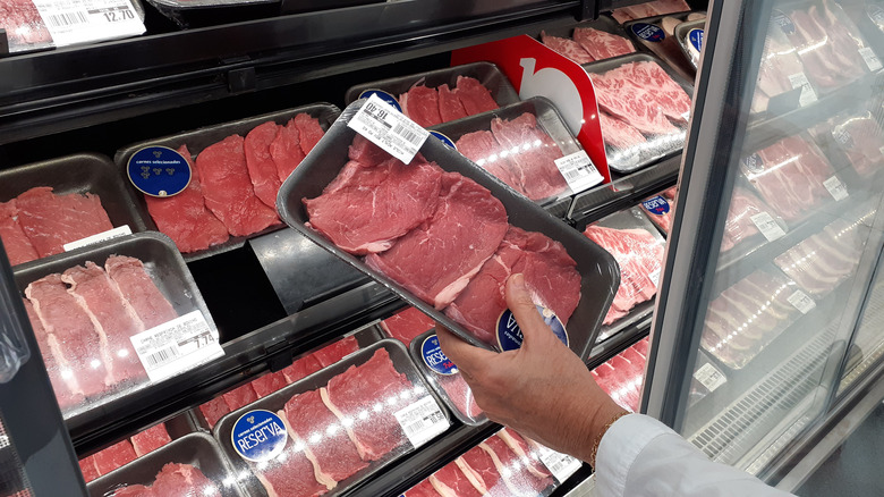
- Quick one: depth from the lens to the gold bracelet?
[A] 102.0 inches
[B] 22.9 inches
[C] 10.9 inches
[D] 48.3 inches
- [B]
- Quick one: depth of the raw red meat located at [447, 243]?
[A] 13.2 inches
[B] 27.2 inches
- [B]
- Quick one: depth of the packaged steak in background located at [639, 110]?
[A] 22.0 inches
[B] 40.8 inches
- [B]
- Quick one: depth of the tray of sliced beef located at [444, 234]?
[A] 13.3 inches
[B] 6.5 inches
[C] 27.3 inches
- [C]
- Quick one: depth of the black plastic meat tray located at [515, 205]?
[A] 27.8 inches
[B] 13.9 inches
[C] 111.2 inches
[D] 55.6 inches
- [A]
